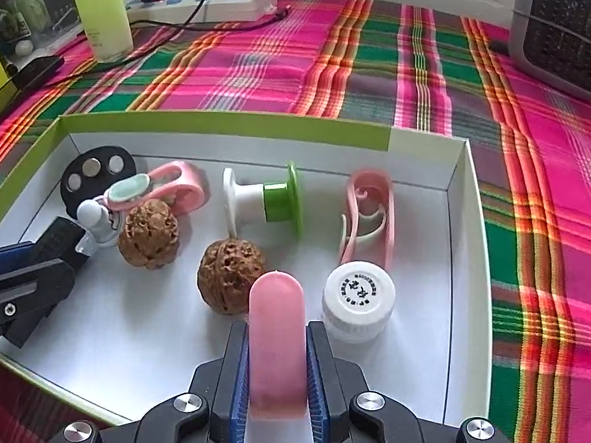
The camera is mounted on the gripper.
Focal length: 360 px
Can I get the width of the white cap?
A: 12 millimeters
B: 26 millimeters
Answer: B
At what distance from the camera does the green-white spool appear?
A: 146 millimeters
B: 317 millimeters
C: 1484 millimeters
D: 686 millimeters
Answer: A
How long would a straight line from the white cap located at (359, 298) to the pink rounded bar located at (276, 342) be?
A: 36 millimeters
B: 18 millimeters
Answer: A
